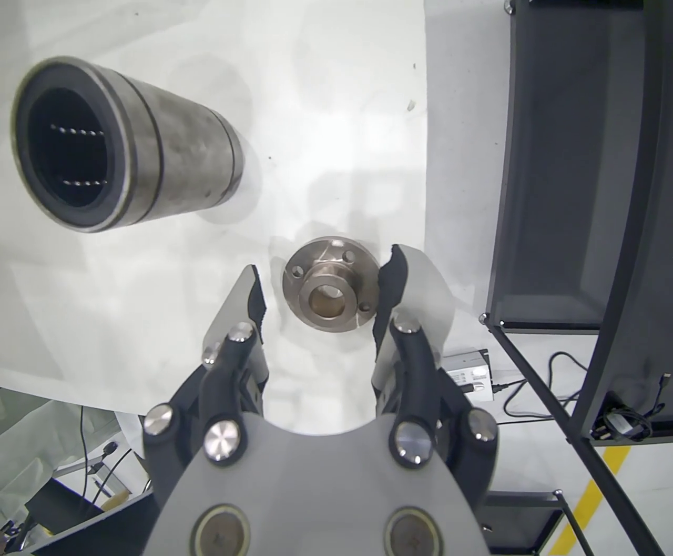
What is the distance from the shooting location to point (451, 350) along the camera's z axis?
0.798 m

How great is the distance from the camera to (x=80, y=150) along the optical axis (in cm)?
8.7

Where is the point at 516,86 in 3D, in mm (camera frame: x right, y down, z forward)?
(447, -430, 540)

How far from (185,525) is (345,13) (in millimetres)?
174

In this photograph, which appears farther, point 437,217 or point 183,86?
point 437,217

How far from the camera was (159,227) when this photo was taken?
0.496 ft

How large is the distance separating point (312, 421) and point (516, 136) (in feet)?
2.457

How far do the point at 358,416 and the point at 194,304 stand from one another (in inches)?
5.44

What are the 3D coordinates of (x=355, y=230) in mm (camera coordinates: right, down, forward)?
(14, -20, 132)

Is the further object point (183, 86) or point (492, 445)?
point (183, 86)

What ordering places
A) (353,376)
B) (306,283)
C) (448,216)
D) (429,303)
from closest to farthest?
(429,303)
(306,283)
(353,376)
(448,216)

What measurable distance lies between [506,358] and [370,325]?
86.2cm

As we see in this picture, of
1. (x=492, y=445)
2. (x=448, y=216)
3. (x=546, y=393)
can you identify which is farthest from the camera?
(x=448, y=216)

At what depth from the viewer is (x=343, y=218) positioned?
0.131 metres

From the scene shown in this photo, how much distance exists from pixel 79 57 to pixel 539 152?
0.810m

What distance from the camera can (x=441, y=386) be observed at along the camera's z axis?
0.076 meters

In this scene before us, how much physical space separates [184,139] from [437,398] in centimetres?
11.7

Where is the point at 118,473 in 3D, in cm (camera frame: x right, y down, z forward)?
(-122.2, 119.7, 133.4)

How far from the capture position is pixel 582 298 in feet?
2.105

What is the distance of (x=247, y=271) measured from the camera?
0.117 metres

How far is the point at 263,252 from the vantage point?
145 millimetres

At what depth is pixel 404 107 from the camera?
110 mm

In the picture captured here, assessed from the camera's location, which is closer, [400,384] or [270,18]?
[400,384]
